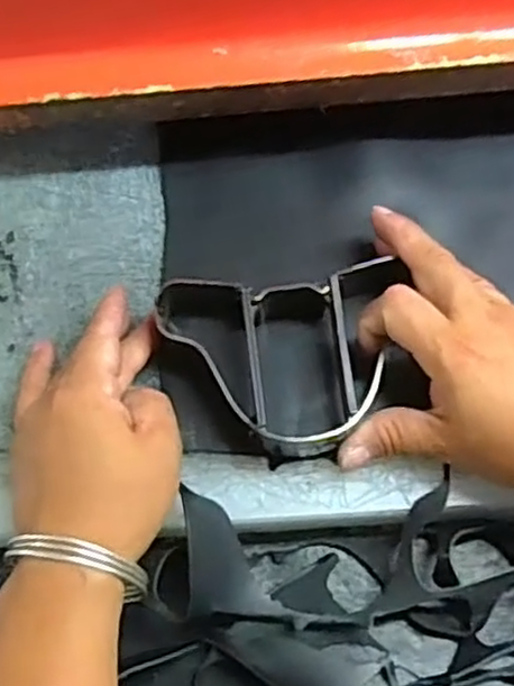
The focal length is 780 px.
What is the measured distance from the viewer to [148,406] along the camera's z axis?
37.3 centimetres

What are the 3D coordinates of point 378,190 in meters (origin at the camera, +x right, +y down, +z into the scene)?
(0.071, -0.089, 0.452)

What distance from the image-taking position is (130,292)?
435 mm

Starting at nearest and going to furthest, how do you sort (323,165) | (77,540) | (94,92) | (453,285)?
(77,540) → (453,285) → (94,92) → (323,165)

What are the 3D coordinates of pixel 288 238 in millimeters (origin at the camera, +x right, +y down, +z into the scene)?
(18, -59, 440)

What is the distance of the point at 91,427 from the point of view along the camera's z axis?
1.120 feet

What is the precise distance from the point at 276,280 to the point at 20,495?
6.78 inches

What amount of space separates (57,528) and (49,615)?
0.038m

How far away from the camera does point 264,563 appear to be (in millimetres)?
408

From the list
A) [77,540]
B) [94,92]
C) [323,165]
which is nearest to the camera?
[77,540]

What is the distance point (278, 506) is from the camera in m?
0.387

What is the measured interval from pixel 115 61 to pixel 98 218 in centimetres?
9.4

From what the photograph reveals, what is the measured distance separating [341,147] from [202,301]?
0.135 meters

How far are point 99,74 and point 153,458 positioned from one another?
0.201 meters

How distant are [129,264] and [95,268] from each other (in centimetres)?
1.9

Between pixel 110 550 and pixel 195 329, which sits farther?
pixel 195 329

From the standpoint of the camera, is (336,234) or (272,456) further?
(336,234)

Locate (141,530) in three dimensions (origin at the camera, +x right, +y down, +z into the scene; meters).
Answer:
(-0.051, 0.084, 0.348)

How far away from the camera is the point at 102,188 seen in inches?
18.26

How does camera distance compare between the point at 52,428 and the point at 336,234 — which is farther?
the point at 336,234

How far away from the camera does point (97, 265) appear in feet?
1.457

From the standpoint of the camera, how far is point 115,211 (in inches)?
17.99

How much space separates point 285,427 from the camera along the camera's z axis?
15.73 inches
